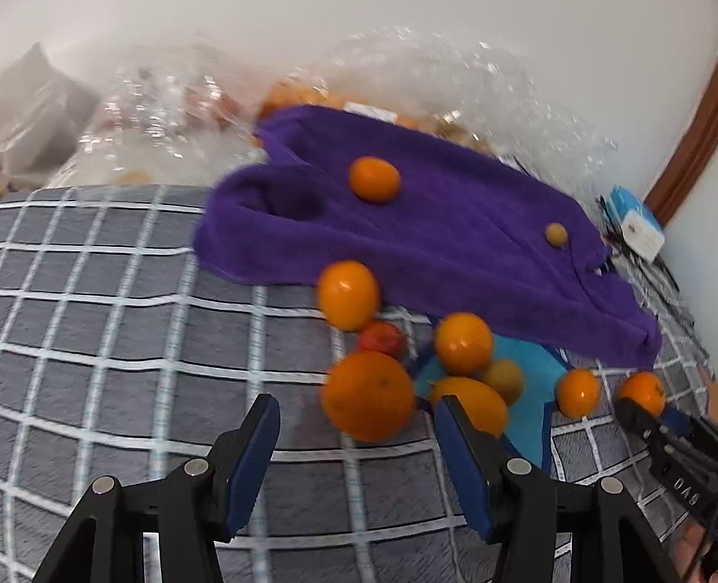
Give me the direct distance from pixel (313, 399) to pixel (146, 433). Answer in cm. Return JSON. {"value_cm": 8.1}
Find the depth of pixel (146, 433). Answer in cm. Return JSON. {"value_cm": 11.5}
Which sits further from the lens, pixel (326, 34) or pixel (311, 110)? Return JSON. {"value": "pixel (326, 34)"}
